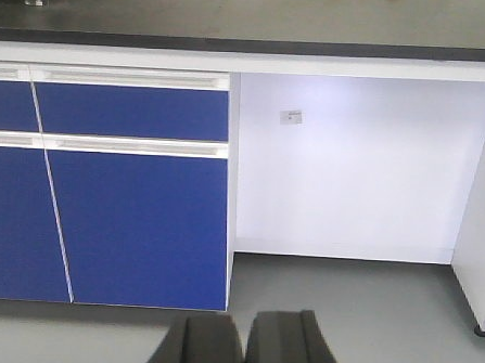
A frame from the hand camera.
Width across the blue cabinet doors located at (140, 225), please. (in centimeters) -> 38.0 cm
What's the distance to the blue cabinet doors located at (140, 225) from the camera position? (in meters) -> 1.212 m or so.
